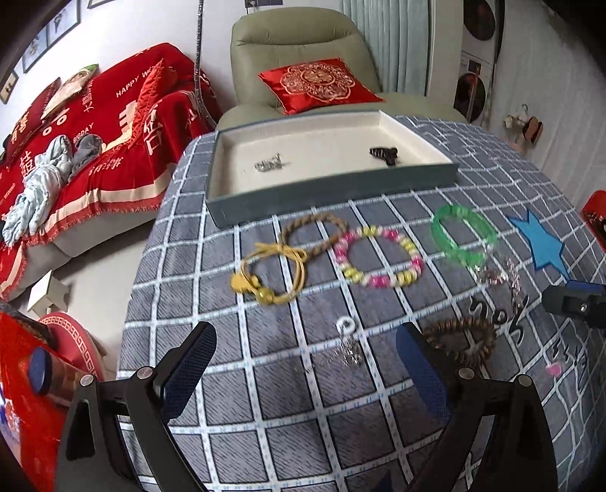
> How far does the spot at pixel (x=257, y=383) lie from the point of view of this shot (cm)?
13.3 centimetres
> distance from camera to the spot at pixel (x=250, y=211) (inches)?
8.4 inches
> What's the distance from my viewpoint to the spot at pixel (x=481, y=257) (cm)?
16.5 centimetres
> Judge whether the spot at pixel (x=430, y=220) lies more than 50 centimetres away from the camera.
no
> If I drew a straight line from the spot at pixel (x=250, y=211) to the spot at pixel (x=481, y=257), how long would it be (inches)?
8.6 inches
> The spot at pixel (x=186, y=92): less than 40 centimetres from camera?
no
